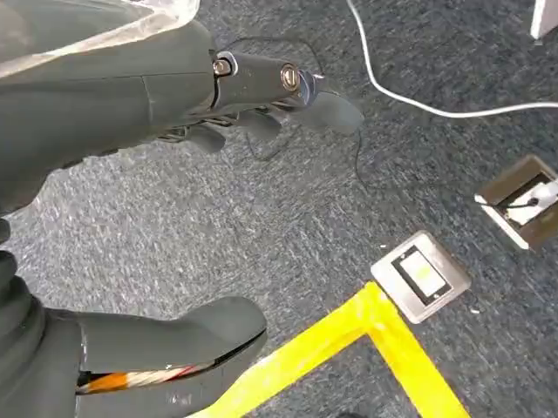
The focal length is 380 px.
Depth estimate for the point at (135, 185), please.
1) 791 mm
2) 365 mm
1
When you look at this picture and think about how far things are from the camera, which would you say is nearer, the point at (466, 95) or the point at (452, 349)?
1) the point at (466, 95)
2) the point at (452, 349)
2
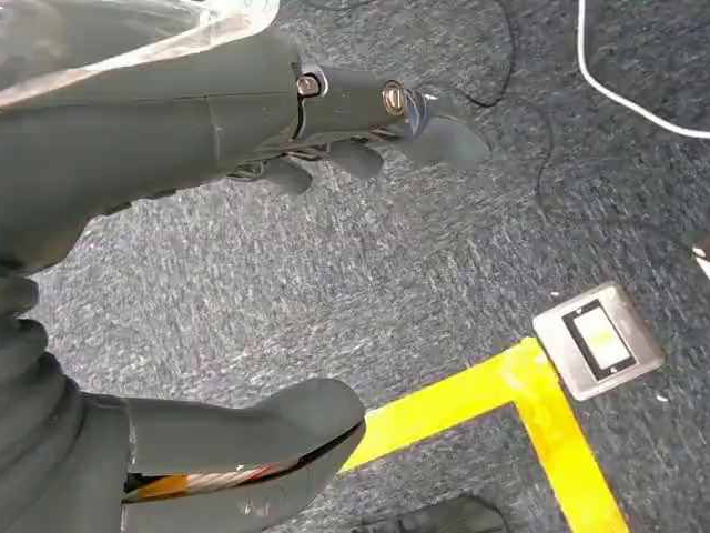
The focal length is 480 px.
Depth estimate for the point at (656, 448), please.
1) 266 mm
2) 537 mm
2
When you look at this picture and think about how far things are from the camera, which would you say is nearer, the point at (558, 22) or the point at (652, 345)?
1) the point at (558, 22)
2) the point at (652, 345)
2
